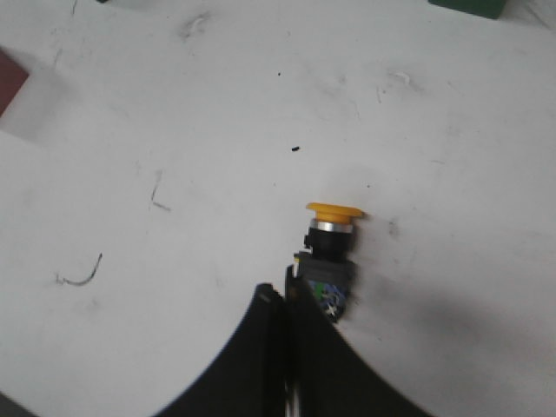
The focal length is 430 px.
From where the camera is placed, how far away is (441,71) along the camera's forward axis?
0.289 metres

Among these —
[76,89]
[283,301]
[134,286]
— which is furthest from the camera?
[76,89]

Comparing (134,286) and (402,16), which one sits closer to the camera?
(402,16)

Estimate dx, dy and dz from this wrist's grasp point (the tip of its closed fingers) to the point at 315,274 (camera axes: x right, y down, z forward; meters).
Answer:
(0.023, 0.017, 0.158)

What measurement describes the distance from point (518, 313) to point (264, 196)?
7.12 inches

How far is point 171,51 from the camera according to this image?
0.340 m

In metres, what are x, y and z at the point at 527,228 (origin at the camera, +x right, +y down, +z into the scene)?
(0.158, 0.019, 0.271)

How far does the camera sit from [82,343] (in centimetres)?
34.3

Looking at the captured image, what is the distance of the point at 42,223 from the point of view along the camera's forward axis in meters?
0.360

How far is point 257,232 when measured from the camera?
1.031 feet

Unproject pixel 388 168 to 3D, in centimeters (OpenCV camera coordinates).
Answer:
(7.8, -2.0, 29.4)

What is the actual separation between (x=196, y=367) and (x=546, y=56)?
0.318 m

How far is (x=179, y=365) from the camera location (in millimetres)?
322

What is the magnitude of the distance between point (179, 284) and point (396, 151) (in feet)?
0.613

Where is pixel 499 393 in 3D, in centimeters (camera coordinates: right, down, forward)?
(14.0, 12.1, 26.9)

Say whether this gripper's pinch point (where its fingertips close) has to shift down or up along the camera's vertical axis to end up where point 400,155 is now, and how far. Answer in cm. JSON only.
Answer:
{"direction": "up", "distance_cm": 6.2}

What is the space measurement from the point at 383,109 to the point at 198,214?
15.5 cm

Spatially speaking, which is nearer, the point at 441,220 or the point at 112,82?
the point at 441,220

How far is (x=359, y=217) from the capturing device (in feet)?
0.976

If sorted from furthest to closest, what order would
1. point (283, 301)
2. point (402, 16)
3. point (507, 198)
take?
point (402, 16)
point (507, 198)
point (283, 301)

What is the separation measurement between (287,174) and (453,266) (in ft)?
0.419

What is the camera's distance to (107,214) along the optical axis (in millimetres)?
346

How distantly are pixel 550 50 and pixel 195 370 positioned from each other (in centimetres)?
32.5

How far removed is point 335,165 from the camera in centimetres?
30.4

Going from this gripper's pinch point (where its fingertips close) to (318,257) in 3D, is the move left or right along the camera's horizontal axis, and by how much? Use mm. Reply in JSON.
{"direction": "right", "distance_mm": 25}

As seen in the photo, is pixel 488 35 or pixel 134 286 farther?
pixel 134 286

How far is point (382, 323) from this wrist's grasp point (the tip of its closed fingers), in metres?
0.193
